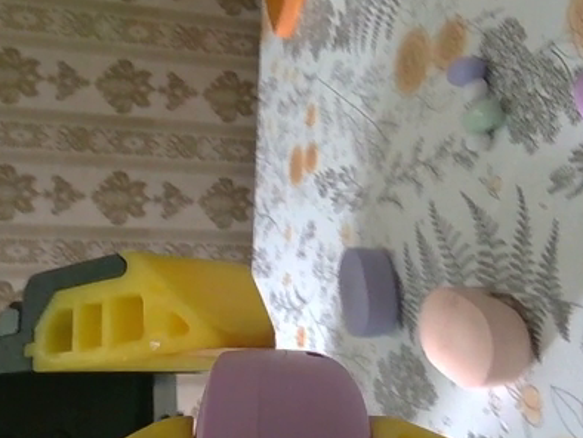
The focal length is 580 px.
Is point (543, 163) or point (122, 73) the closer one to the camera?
point (543, 163)

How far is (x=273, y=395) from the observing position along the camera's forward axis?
0.270ft

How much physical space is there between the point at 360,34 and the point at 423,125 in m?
0.124

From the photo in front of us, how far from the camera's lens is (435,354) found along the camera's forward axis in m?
0.281

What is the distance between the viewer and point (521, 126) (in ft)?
0.880

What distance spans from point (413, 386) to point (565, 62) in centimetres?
19.9

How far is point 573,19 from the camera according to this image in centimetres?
24.2

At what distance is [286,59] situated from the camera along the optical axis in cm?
60.4

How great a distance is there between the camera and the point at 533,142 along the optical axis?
261 millimetres

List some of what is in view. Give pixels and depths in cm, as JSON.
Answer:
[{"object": "peach case", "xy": [474, 338], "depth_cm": 25.4}]

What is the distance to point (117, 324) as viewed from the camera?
4.90 inches

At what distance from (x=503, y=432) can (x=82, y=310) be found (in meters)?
0.218

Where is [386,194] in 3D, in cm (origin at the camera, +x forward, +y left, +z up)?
(38.8, -6.3, 1.6)

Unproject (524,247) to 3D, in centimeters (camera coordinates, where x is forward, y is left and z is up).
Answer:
(26.4, -10.5, -1.3)

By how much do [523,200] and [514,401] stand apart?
0.302ft

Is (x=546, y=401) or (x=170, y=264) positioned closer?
(x=170, y=264)

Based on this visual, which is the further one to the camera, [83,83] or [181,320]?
[83,83]

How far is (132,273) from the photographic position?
12.4 cm
